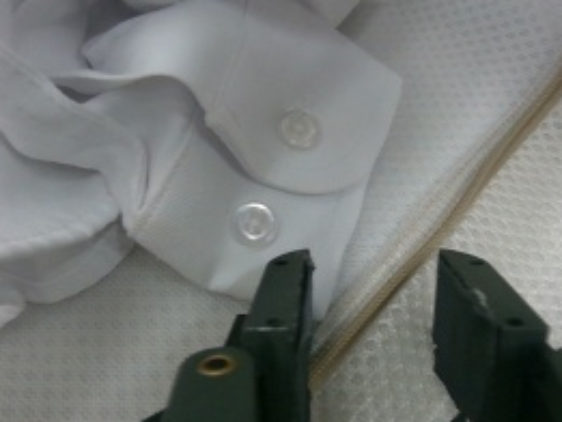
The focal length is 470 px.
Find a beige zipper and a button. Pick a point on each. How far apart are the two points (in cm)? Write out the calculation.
Beige zipper: pixel (530, 113), depth ≈ 15.2 cm
Button: pixel (300, 132), depth ≈ 14.3 cm
Gap in the image plane ≈ 7.5 cm
Depth gap = 15.2 - 14.3 = 0.9 cm
Total distance = √(gap in the image plane² + depth gap²) = √(7.5² + 0.9²) = 7.6 cm
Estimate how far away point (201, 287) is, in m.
0.132
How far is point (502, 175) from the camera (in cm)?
14.6
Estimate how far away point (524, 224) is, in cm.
14.2
